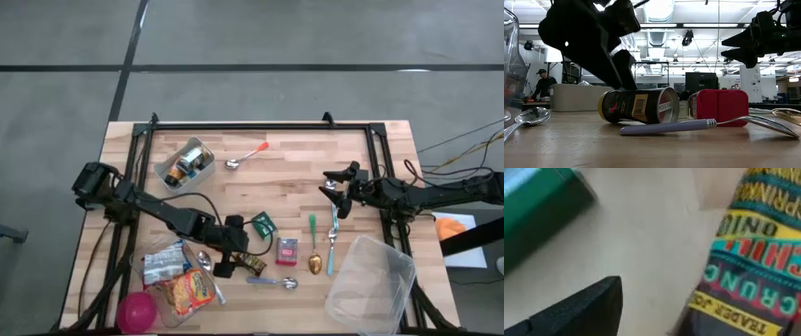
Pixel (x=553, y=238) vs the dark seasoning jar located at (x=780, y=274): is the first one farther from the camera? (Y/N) Y
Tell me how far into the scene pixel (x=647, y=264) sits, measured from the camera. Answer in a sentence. Along the camera's viewing axis, pixel (x=647, y=264) is 0.167 metres out.
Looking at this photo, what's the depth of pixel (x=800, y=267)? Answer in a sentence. Judging by eye, pixel (x=800, y=267) is 0.112 metres from the camera.
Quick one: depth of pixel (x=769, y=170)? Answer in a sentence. Pixel (x=769, y=170) lies at roughly 0.124 metres from the camera.
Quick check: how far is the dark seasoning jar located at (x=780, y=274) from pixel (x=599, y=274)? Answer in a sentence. The distance of the dark seasoning jar located at (x=780, y=274) from pixel (x=599, y=274) is about 0.088 metres.
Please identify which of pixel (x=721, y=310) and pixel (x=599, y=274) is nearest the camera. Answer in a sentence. When pixel (x=721, y=310) and pixel (x=599, y=274) are compared by distance to the camera, the closer is pixel (x=721, y=310).
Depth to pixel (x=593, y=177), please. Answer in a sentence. The camera sees pixel (x=593, y=177) at a depth of 0.181 metres.
